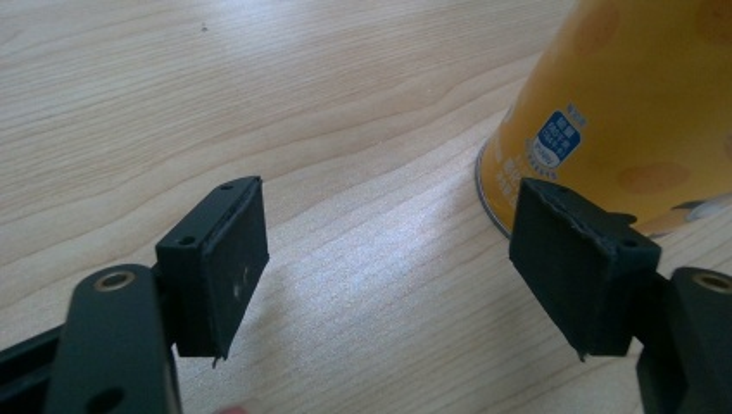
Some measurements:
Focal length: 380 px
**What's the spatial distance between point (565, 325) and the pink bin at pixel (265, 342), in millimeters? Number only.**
No pink bin in view

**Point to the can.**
(622, 104)

